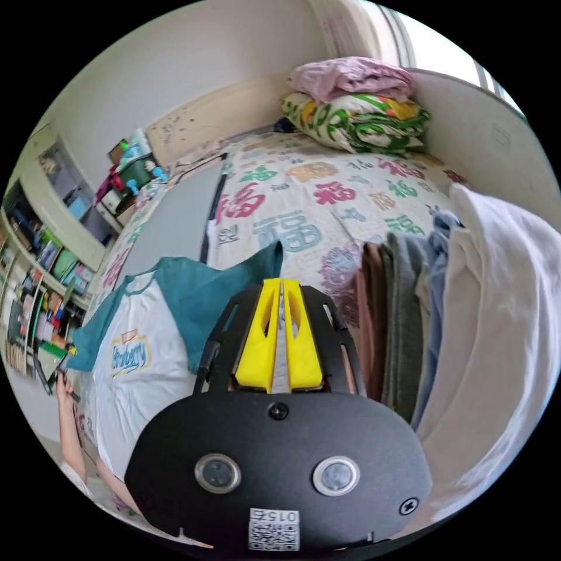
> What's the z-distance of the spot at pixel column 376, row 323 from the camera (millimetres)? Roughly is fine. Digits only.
230
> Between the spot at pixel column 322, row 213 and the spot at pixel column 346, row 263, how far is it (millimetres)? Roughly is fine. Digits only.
189
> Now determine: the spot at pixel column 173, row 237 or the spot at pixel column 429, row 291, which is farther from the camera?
spot at pixel column 173, row 237
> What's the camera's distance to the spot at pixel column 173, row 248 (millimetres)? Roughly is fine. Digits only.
497
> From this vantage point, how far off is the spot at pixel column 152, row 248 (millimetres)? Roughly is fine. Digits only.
547
